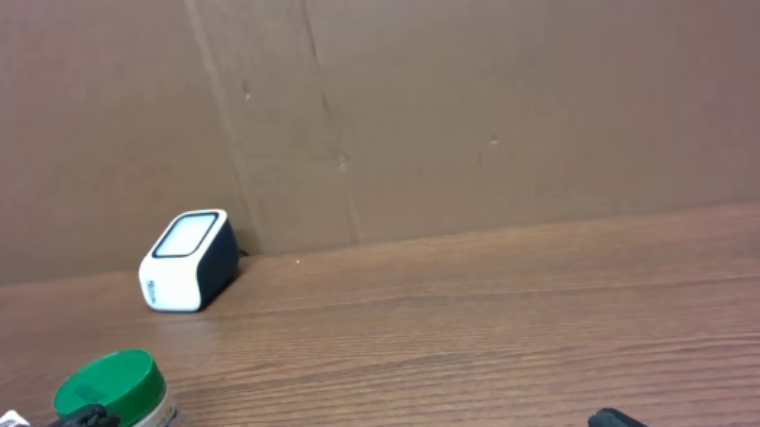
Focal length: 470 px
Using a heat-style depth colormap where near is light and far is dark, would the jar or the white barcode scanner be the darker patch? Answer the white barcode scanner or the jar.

the white barcode scanner

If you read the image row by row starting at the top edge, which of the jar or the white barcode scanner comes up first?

the white barcode scanner

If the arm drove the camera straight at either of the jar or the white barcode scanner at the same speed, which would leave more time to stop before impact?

the white barcode scanner

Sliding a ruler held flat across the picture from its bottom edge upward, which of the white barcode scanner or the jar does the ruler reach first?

the jar

